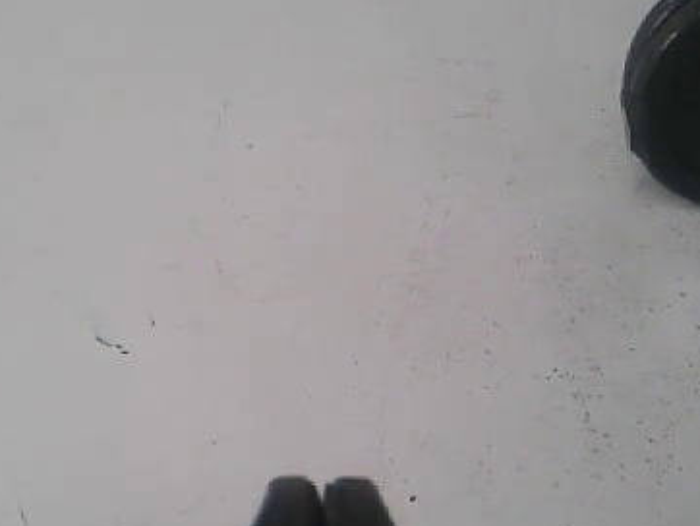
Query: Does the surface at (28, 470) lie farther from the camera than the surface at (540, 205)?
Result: no
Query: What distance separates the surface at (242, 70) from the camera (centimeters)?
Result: 44.8
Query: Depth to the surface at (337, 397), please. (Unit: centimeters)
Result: 29.8
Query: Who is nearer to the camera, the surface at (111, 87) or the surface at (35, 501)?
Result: surface at (35, 501)
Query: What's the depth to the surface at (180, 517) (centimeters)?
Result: 26.0
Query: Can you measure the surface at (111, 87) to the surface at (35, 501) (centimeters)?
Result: 22.3
